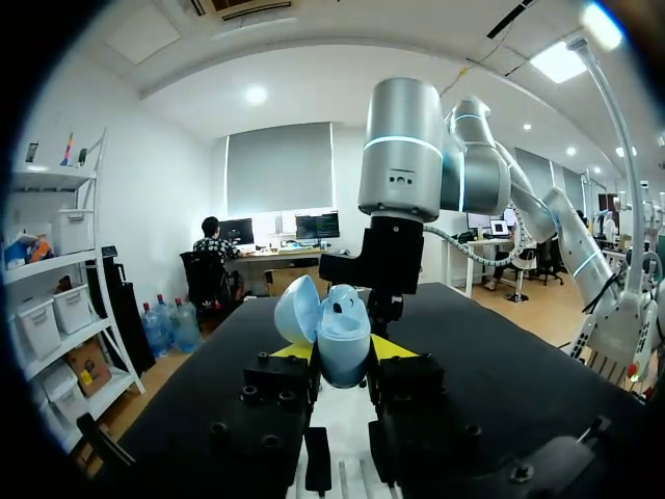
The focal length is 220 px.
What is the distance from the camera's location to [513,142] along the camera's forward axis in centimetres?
267.3

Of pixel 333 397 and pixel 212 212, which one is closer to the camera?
pixel 333 397

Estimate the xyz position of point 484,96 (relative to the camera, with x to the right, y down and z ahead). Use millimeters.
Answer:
(1666, -1856, 1658)

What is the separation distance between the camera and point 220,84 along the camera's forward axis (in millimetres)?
1445

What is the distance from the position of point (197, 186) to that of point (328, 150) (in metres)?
1.882

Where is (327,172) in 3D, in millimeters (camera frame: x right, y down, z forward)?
(-204, -1093, 2783)

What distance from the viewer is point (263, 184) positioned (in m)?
2.750

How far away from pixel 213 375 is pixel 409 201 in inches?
15.19

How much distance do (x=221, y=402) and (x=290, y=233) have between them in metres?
2.697

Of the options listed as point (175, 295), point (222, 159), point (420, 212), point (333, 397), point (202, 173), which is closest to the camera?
point (420, 212)

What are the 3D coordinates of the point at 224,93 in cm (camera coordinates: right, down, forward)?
(-125.9, -171.3, 160.5)

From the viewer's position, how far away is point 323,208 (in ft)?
9.256

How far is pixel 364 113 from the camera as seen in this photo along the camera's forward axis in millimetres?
2507

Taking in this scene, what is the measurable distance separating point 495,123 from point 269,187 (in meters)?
3.453

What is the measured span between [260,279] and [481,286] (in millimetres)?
2998

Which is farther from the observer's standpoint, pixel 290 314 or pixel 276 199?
pixel 276 199

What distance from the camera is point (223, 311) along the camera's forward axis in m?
1.835

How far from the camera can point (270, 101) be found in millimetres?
2001

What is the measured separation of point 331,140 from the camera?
9.025ft

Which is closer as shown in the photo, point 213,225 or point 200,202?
point 213,225

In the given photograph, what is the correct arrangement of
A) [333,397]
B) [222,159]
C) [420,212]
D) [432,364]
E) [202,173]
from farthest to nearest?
[222,159] → [202,173] → [333,397] → [420,212] → [432,364]

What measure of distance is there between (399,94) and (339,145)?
2883mm

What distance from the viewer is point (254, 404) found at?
60 mm
